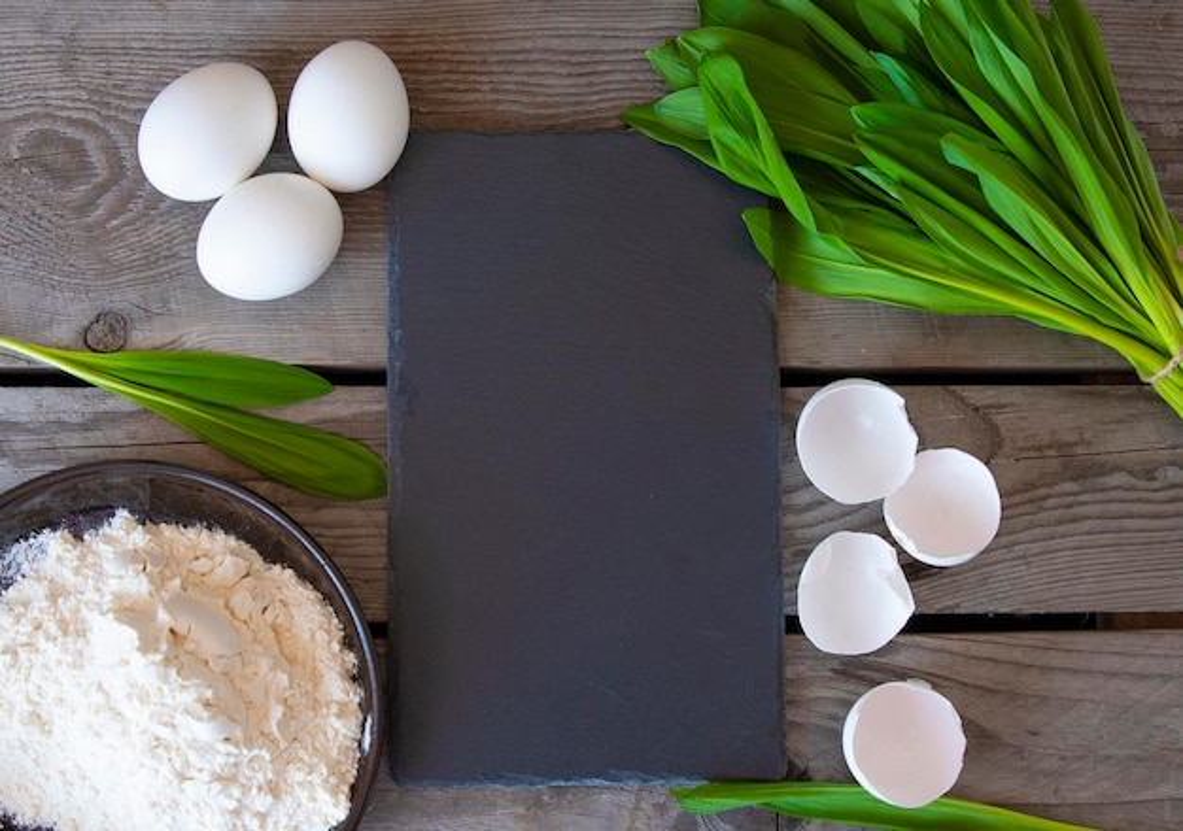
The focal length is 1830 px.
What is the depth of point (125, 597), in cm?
64.1
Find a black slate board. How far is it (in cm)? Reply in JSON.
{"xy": [582, 467], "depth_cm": 70.2}
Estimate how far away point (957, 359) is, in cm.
72.3
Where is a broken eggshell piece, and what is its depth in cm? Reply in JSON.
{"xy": [904, 743], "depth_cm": 69.2}
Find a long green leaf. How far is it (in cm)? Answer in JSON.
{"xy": [273, 444], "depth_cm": 69.2}
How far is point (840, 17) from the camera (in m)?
0.700
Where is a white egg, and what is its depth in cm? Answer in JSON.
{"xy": [348, 116], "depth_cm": 66.9}
